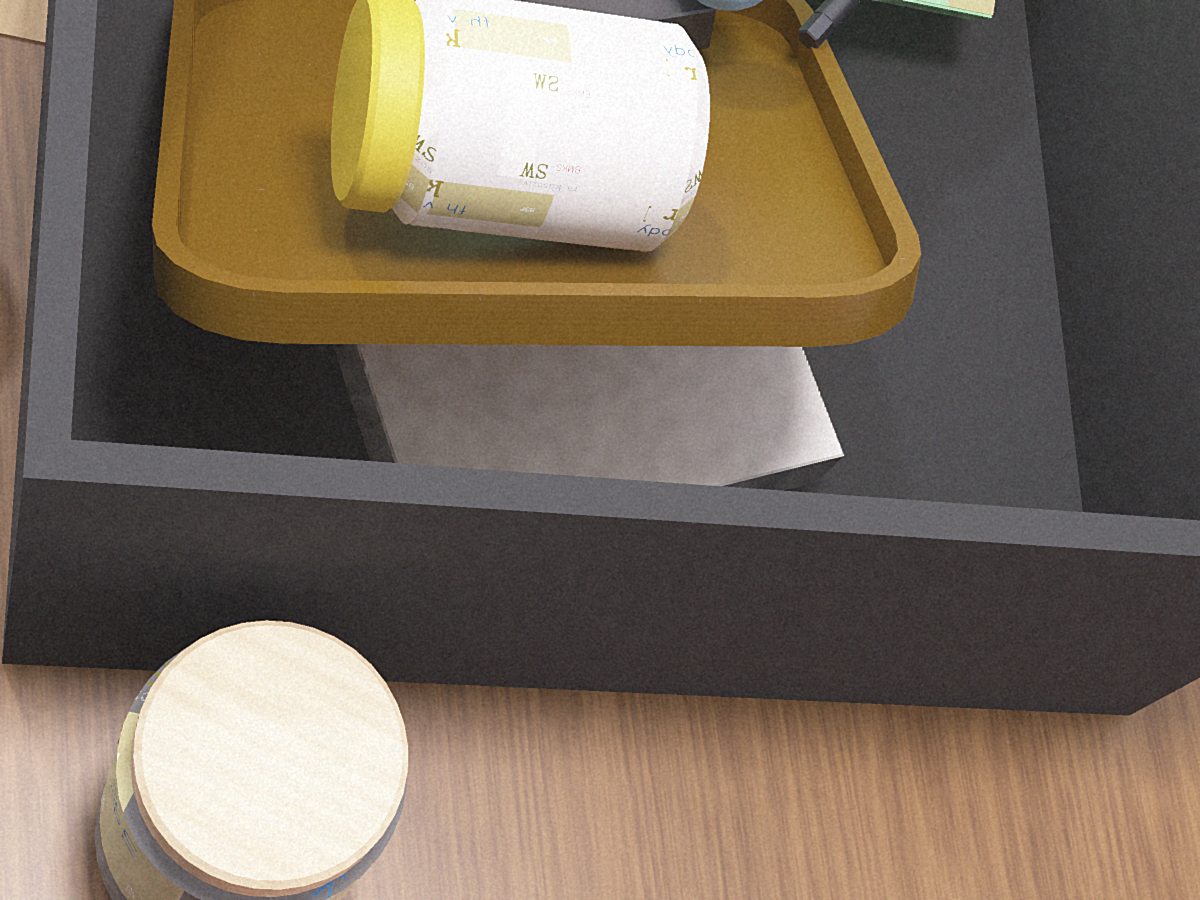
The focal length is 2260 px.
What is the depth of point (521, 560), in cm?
64.4
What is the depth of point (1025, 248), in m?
0.888
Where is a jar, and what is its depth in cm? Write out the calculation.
Location: (519, 120)
Edge pixels: (334, 98), (707, 140)
Size in the image = √((707 - 334)² + (140 - 98)²) = 375 px
Real size ≈ 11.2 cm
Depth = focal length · real size / size in the image = 2260 · 11.2 / 375 = 67.5 cm
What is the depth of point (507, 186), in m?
0.642
